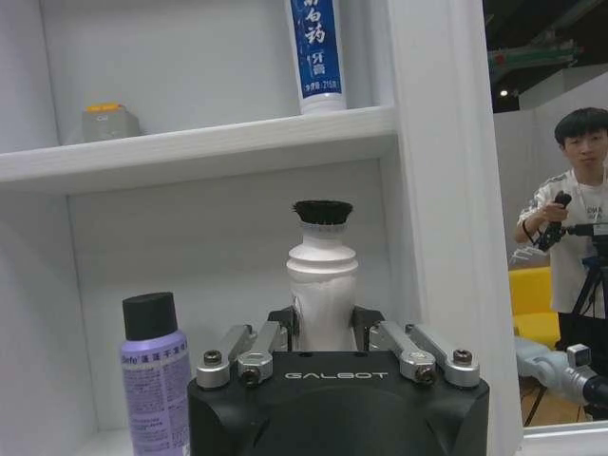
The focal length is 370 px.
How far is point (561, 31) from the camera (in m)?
4.272
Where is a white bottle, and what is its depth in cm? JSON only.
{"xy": [321, 265], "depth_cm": 19.1}
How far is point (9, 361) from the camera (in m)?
0.243
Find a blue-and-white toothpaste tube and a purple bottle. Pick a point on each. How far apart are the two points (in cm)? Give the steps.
Blue-and-white toothpaste tube: pixel (313, 19), depth ≈ 25.9 cm
Purple bottle: pixel (155, 361), depth ≈ 24.6 cm
Offset across the image ≈ 25.7 cm
Depth offset = 25.9 - 24.6 = 1.3 cm
Distance = √(offset across the image² + depth offset²) = √(25.7² + 1.3²) = 25.7 cm
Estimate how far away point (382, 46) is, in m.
0.225
